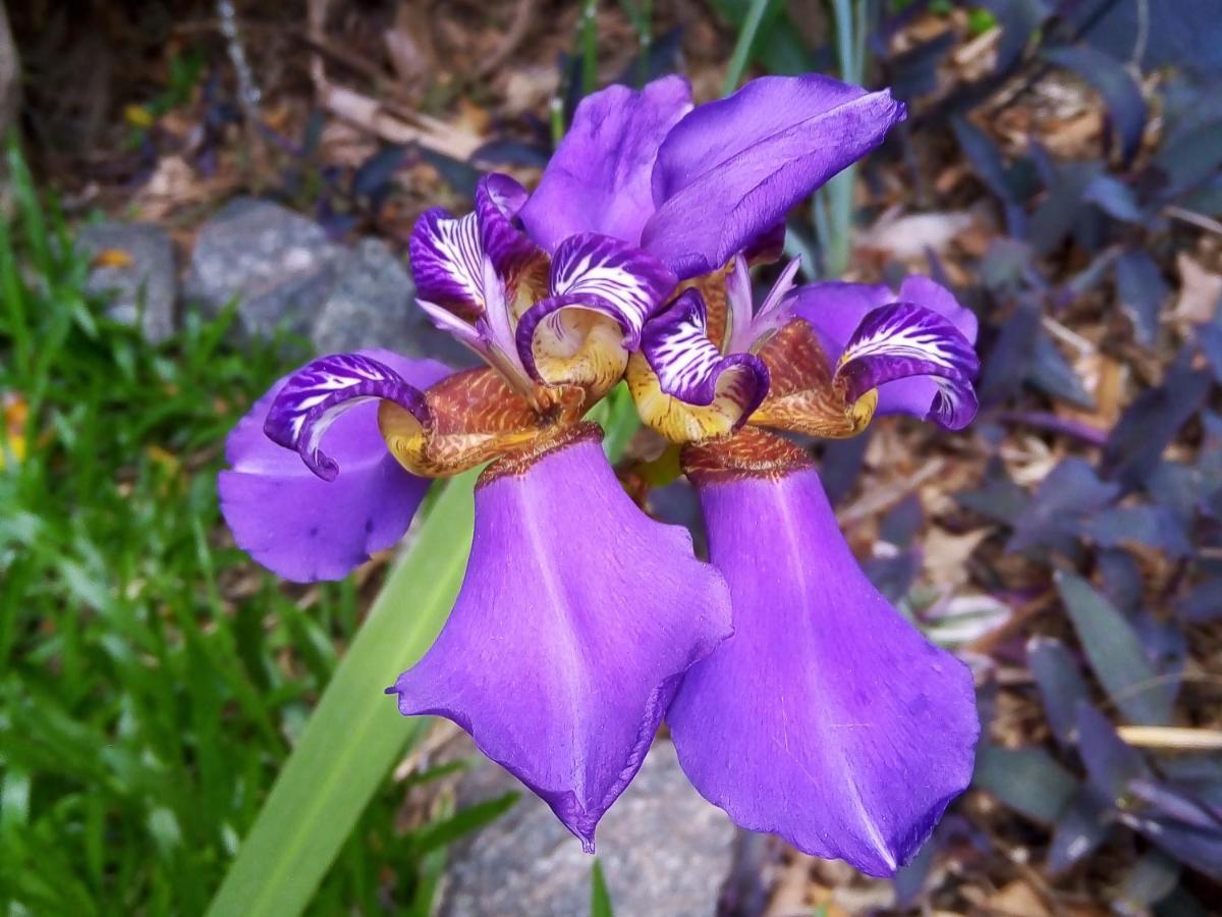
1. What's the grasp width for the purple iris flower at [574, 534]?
95 mm
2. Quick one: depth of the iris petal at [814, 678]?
180 mm
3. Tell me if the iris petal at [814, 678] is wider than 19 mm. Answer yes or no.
Yes
